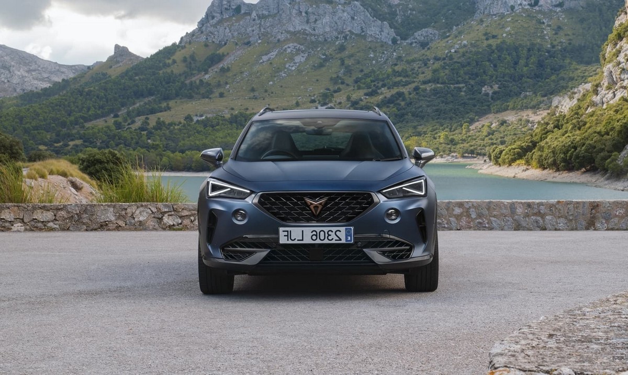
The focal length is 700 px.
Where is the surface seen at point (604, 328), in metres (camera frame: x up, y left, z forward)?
(-0.71, -1.46, 3.50)

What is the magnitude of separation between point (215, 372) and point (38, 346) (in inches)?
50.5

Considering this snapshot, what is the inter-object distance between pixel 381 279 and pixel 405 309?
5.96 ft

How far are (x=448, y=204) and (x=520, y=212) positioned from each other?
1.42 meters

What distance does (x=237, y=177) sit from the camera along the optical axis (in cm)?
568

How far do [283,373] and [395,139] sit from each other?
3.63 meters

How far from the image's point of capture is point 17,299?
5879 mm

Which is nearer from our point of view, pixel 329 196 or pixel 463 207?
pixel 329 196

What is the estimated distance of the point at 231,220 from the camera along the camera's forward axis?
215 inches

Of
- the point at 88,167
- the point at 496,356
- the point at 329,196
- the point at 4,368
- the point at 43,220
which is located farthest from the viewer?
the point at 88,167

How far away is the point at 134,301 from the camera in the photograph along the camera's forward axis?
5.71 m

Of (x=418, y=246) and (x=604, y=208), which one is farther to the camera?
(x=604, y=208)

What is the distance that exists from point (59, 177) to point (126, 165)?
101 feet

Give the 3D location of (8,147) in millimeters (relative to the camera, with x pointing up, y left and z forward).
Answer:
(3640, 27811, 63344)

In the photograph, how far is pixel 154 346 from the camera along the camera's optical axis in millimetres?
4004

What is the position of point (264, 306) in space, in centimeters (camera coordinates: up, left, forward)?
(-93, 39, 545)

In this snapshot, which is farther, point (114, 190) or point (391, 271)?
point (114, 190)

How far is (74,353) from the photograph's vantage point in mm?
3863

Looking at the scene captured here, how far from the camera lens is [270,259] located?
5477mm

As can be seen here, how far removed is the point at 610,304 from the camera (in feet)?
14.3

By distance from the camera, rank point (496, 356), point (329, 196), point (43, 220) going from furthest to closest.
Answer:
1. point (43, 220)
2. point (329, 196)
3. point (496, 356)

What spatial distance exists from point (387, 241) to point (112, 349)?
2339 millimetres

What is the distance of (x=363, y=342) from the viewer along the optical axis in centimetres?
410
